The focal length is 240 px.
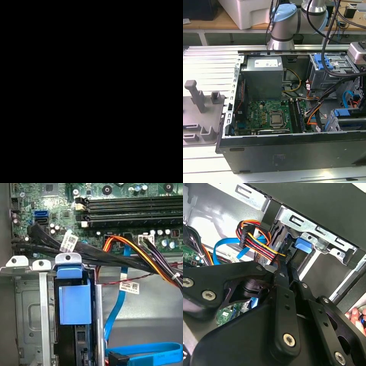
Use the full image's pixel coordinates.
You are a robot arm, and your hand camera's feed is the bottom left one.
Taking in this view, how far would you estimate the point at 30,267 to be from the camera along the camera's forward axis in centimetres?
15.8

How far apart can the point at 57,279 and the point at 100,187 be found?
184 millimetres

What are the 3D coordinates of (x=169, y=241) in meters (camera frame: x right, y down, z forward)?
(0.095, -0.041, 0.300)

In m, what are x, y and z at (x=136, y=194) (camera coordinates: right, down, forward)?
(0.055, -0.099, 0.302)

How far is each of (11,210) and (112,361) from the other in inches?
8.40

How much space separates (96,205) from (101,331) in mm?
177

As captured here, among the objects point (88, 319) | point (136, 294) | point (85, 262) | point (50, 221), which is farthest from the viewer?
point (136, 294)

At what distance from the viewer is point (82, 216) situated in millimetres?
289

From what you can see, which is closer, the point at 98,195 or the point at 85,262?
the point at 85,262

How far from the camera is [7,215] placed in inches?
10.97

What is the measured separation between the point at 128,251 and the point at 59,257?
0.13 metres

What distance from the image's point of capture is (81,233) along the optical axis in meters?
0.30

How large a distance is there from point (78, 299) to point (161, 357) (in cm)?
7.9

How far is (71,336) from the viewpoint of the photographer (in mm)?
162

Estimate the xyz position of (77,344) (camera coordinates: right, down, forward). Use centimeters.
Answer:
(-1.0, 4.9, 16.2)

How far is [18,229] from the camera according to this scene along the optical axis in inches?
11.52

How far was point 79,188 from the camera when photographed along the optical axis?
0.30 m

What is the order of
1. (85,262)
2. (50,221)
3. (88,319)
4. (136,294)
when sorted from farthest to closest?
(136,294)
(50,221)
(85,262)
(88,319)

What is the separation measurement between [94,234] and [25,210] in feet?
0.30

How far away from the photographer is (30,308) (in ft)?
1.01

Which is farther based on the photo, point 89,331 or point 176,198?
point 176,198

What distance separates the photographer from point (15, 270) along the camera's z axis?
164mm

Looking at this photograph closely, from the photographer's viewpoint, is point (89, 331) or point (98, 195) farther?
point (98, 195)
